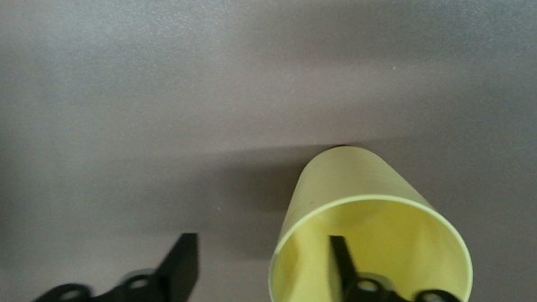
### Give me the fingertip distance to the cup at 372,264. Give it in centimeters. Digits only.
6.0

